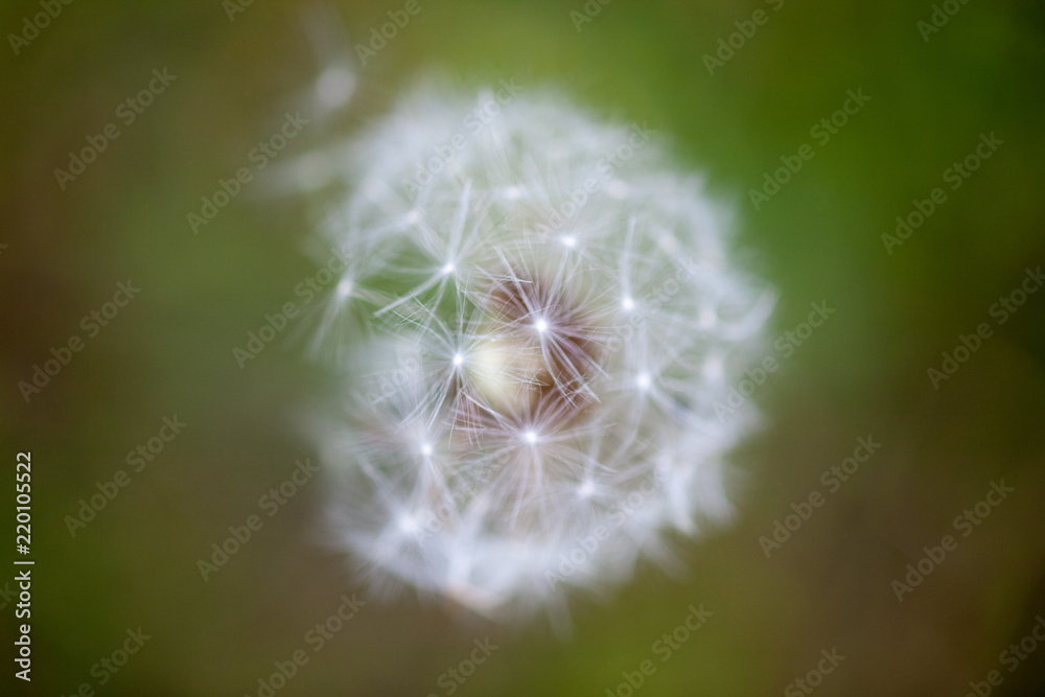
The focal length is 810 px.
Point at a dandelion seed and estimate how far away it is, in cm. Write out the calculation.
Pixel: (525, 353)
Edge pixels: (520, 94), (533, 608)
Size in the image = sqrt((533 - 520)^2 + (608 - 94)^2) = 514 px
Real size ≈ 4.3 cm
Distance = focal length * real size / size in the image = 810 * 4.3 / 514 = 6.8 cm
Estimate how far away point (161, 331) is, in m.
0.066
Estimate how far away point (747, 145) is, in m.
0.070
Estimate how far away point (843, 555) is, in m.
0.071
